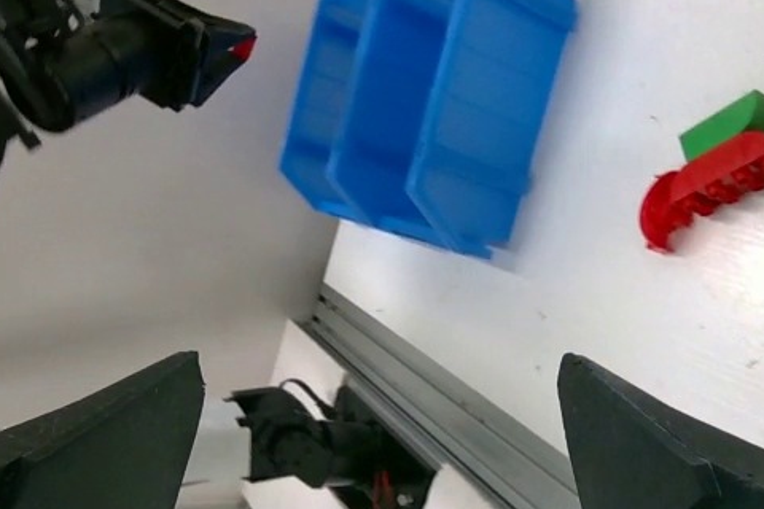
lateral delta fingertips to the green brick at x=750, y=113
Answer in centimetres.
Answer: right: 19.1 centimetres
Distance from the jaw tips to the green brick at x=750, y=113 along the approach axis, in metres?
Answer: 0.205 metres
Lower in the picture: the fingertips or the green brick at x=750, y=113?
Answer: the fingertips
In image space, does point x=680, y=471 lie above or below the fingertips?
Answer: below
